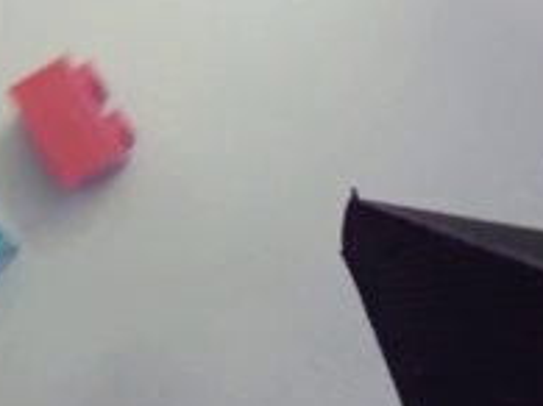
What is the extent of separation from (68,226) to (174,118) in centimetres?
4.7

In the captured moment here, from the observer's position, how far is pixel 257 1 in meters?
0.196

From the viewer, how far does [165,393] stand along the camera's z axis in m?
0.193

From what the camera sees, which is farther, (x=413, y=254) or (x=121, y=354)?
(x=121, y=354)

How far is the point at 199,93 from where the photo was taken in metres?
0.193

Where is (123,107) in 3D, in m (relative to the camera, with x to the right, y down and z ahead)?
(-0.045, -0.029, 0.189)

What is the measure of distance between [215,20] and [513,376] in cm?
15.1

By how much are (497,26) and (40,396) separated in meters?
0.197

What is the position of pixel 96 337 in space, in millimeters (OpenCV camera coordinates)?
(-52, 43, 189)

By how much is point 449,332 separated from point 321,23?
13.4 centimetres

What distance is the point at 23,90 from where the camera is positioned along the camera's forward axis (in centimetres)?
15.5

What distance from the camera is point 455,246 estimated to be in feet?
0.293

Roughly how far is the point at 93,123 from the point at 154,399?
0.091m

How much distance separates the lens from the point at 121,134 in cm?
16.4

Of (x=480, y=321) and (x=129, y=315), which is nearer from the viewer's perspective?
(x=480, y=321)

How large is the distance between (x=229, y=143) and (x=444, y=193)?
0.074 metres

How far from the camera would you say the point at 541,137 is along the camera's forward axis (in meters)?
0.215

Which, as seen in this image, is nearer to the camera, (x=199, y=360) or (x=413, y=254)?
(x=413, y=254)

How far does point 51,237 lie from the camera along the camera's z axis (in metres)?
0.186

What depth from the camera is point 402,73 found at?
20.5 centimetres

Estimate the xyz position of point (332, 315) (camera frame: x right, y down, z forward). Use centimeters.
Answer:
(2.0, 3.7, 20.2)
